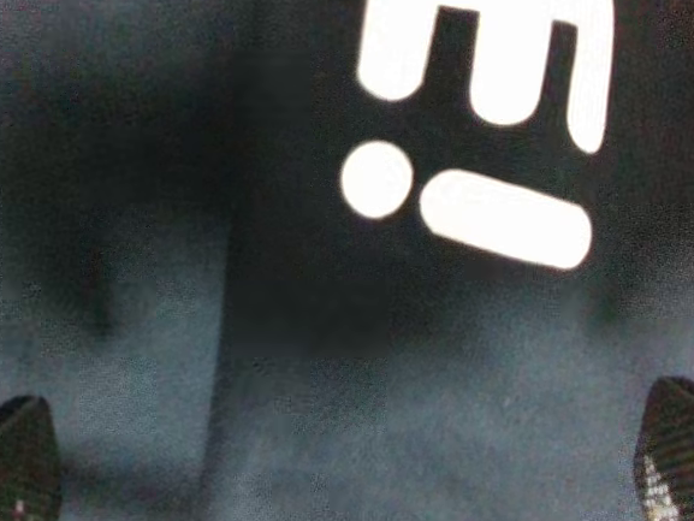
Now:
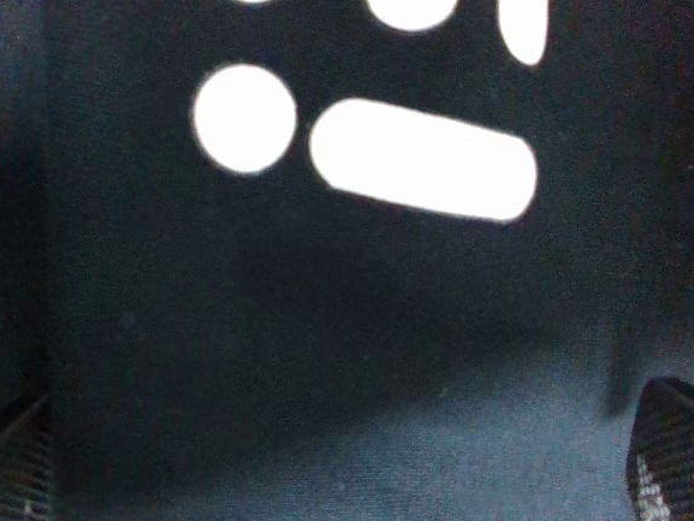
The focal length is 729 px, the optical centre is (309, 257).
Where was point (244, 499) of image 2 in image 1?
[342, 461]
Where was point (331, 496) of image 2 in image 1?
[410, 468]
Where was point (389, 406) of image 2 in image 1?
[462, 400]
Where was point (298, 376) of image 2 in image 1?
[393, 367]
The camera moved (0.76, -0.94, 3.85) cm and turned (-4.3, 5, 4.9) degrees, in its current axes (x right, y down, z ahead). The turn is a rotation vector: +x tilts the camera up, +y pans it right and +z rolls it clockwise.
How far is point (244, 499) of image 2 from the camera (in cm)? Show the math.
In image 1: (342, 461)
Lens distortion: small
With the camera's turn undone = (342, 461) rotated by (4.3, -5, -4.9) degrees = (293, 402)
Parallax in y = 402 − 499 = -97 px
Pixels from centre = 402 − 257 = 145 px
Depth = (focal length × move down − pixels from centre × move ahead) / parallax = (729 × (-0.94) − 145 × 3.85) / (-97) = (-685.26 − 558.25) / (-97) = -1243.51 / (-97) = 12.8 cm
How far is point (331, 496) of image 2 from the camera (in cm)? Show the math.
In image 1: (410, 468)
Lens distortion: small
With the camera's turn undone = (410, 468) rotated by (4.3, -5, -4.9) degrees = (359, 402)
Parallax in y = 402 − 496 = -94 px
Pixels from centre = 402 − 257 = 145 px
Depth = (focal length × move down − pixels from centre × move ahead) / parallax = (729 × (-0.94) − 145 × 3.85) / (-94) = (-685.26 − 558.25) / (-94) = -1243.51 / (-94) = 13.2 cm
